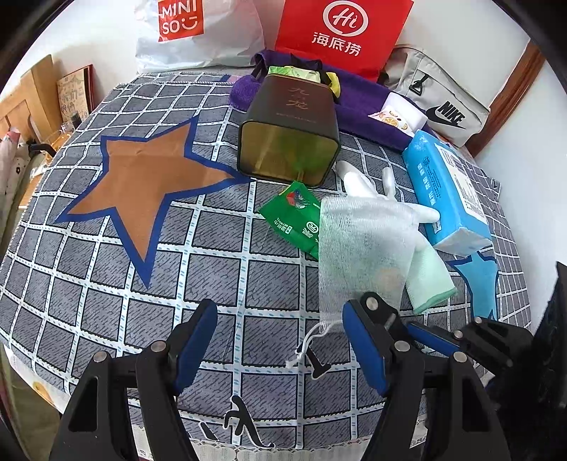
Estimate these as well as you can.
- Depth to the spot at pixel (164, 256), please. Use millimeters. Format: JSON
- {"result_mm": 144}
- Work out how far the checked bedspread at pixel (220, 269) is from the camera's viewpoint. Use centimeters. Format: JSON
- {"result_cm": 14.8}
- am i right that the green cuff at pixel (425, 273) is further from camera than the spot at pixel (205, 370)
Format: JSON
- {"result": true}
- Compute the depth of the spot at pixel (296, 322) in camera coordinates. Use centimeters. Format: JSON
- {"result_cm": 14.4}
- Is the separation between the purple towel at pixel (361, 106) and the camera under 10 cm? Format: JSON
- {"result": false}
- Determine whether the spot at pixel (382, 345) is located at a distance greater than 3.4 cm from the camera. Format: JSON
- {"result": true}
